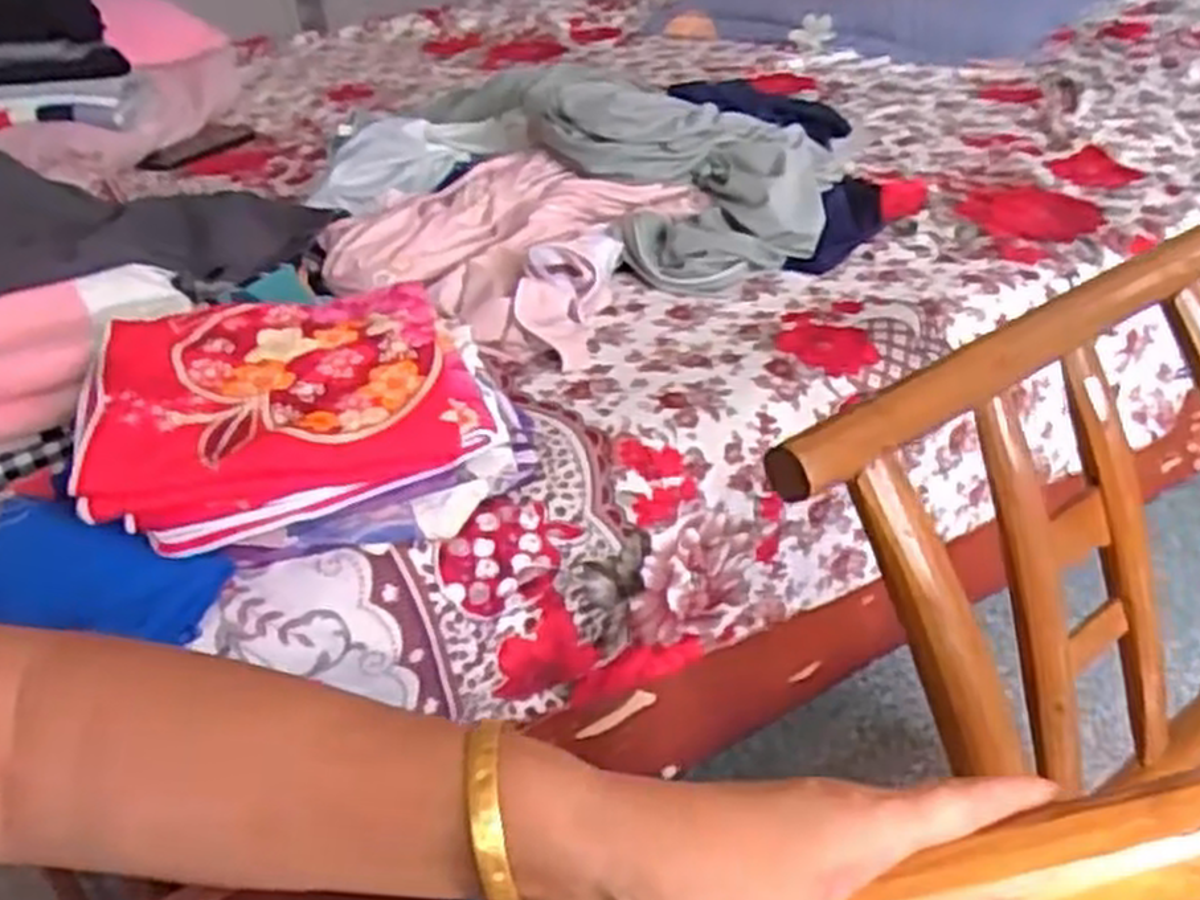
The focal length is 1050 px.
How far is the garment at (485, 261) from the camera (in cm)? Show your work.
Opposite edges: (322, 277), (693, 196)
Actual size: about 35.8 cm
Size in pixels = sqrt((693 - 322)^2 + (277 - 196)^2) = 380 px
Distance from the camera = focal length * actual size / size in pixels = 1050 * 35.8 / 380 = 98.9 cm
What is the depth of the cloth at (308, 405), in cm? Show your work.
Opposite edges: (66, 485), (501, 423)
Actual size: about 28.3 cm
Size in pixels = sqrt((501 - 66)^2 + (485 - 423)^2) = 439 px
Distance from the camera = focal length * actual size / size in pixels = 1050 * 28.3 / 439 = 67.7 cm
